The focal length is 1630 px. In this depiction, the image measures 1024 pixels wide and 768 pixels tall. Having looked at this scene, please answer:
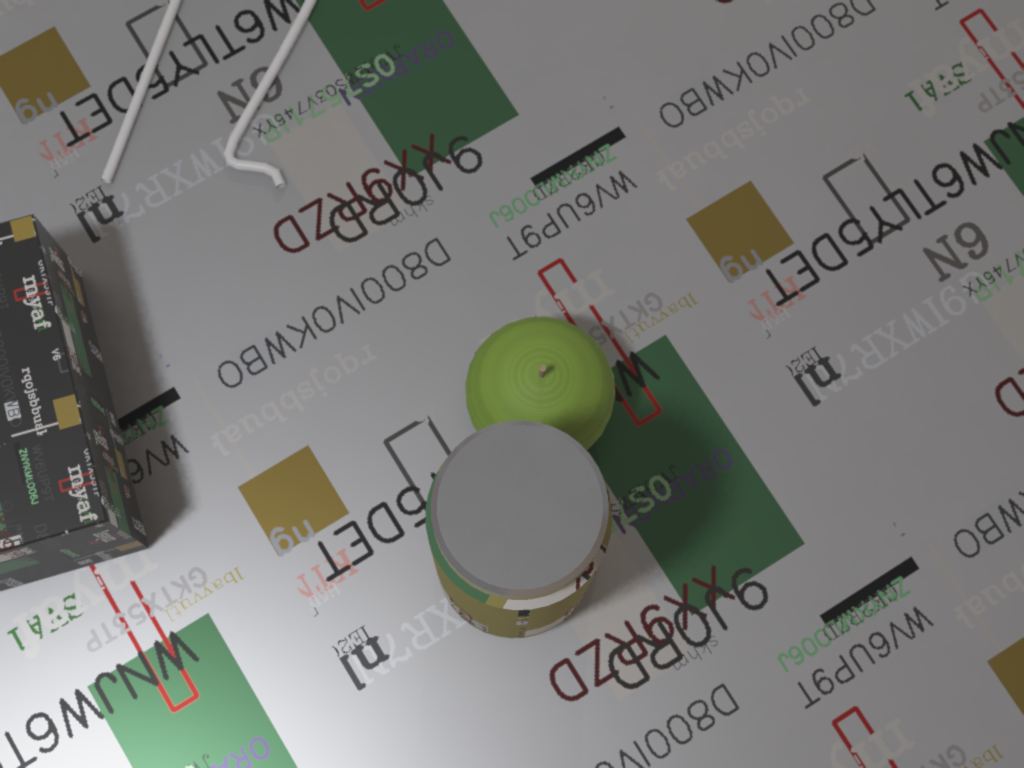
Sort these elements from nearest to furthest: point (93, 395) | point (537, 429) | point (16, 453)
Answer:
point (537, 429), point (16, 453), point (93, 395)

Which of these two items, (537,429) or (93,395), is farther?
(93,395)

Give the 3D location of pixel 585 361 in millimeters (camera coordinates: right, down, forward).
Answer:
(28, -9, 631)

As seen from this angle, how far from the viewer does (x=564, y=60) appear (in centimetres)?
71.4

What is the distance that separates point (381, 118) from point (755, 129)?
0.532 feet

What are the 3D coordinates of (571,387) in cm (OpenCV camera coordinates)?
(2.3, 0.1, 62.5)

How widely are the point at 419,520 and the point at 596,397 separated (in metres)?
0.093

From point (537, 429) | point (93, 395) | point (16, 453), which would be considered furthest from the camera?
point (93, 395)

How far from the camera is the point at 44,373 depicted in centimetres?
60.2

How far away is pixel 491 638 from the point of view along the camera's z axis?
2.151ft

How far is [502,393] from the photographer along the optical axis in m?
0.627

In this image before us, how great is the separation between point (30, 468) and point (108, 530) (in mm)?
37

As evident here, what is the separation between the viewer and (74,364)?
24.15 inches

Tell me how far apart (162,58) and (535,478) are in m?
0.299

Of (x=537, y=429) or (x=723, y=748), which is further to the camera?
(x=723, y=748)

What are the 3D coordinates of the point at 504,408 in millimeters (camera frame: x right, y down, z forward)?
(-3, 9, 626)

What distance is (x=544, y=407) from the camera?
623 millimetres

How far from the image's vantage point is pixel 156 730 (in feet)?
2.119

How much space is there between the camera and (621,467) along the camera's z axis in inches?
26.48

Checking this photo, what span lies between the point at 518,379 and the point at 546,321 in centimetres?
2.9

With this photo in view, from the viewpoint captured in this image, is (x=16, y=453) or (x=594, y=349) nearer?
(x=16, y=453)

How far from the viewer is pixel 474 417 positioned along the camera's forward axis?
64.1 centimetres

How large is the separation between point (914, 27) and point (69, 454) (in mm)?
405
